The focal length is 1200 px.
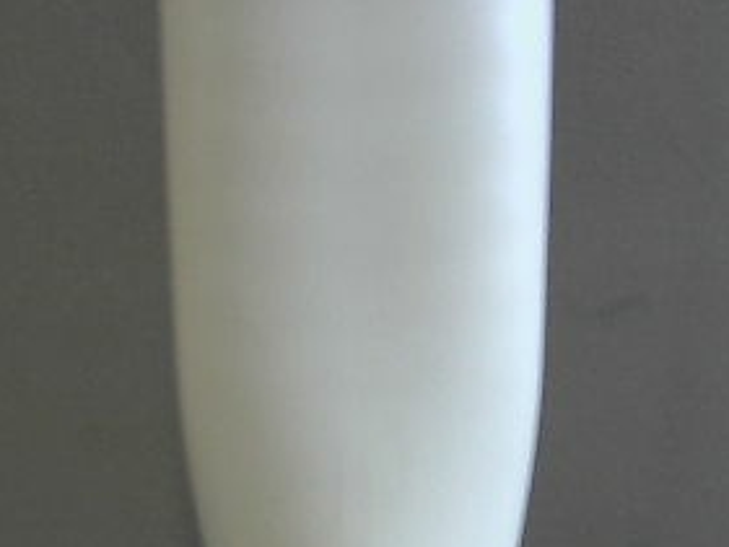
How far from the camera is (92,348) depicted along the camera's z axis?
0.275 metres

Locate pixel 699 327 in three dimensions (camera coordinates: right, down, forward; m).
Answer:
(0.074, 0.013, 0.277)

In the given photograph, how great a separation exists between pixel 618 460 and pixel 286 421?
0.581 feet

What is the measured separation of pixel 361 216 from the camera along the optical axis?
117 mm

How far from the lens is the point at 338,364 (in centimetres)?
11.7

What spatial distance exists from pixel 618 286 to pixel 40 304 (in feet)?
0.432

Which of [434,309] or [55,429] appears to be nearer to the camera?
[434,309]

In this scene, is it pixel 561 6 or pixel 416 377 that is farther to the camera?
pixel 561 6

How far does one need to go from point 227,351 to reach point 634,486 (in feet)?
0.597

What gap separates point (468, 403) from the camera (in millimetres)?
120

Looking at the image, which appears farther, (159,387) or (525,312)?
(159,387)

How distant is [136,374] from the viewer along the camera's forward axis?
27.5 centimetres

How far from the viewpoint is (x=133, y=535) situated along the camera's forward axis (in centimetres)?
28.0

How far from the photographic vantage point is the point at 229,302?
4.72 inches

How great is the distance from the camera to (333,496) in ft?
0.385

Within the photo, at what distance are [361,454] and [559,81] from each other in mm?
170

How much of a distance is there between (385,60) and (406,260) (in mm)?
19

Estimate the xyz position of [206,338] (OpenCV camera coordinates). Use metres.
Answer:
(-0.016, 0.007, 0.122)

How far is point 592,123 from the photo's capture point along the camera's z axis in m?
0.272

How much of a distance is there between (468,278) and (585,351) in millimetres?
163

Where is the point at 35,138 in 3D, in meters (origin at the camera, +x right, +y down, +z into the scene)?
(-0.075, -0.031, 0.269)
